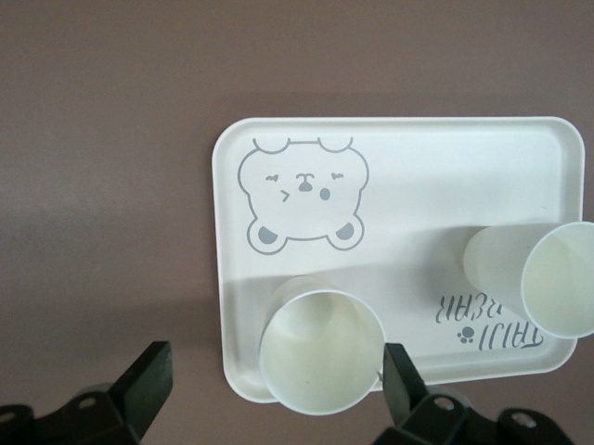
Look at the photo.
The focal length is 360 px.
<question>Would a small move of the gripper to the camera's left take it farther from the cup?</question>
<answer>yes</answer>
<question>Pushing the cup from its right side in the image, would it travel toward the middle or the edge of the photo?</question>
<answer>the middle</answer>
